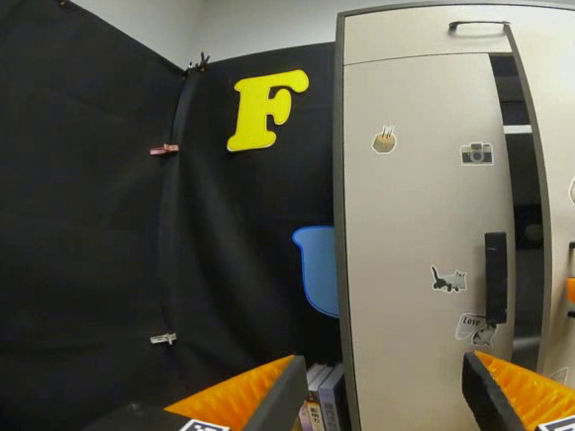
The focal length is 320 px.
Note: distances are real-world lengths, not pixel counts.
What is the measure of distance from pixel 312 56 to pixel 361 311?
98.7 centimetres

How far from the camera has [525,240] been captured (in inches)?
13.91

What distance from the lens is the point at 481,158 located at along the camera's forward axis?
390mm

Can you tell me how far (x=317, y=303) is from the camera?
90.7 cm

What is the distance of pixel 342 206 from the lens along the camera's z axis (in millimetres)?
485

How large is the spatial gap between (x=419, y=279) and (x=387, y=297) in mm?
58

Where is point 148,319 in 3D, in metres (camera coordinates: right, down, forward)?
(-0.471, 0.368, 0.912)

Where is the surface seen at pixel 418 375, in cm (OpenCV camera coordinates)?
(18.8, 29.4, 41.4)

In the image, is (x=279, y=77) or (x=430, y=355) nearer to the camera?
(x=430, y=355)

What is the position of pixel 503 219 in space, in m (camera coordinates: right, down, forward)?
(0.301, 0.009, 0.371)

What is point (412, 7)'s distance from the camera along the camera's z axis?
46.2 centimetres

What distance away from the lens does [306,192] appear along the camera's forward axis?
0.95m

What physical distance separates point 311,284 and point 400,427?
54.3 centimetres

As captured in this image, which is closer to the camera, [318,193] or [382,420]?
[382,420]

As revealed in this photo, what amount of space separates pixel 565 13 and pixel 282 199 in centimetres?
93.0

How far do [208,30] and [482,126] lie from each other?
1.68 metres

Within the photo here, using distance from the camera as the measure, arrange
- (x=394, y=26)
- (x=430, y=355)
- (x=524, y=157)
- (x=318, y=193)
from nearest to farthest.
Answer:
1. (x=524, y=157)
2. (x=430, y=355)
3. (x=394, y=26)
4. (x=318, y=193)

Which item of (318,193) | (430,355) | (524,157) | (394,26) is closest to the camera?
(524,157)

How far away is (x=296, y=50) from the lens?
104.6 centimetres

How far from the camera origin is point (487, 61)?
15.29 inches

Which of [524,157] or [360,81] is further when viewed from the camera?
[360,81]

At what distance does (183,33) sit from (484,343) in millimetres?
1990

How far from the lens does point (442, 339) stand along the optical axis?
0.40 metres
